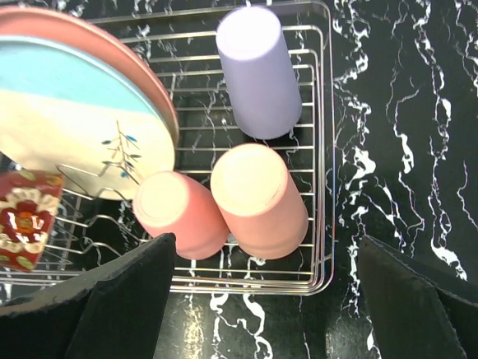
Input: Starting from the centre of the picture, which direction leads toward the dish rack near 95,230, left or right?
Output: left
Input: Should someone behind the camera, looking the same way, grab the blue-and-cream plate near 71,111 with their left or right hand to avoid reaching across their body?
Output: left
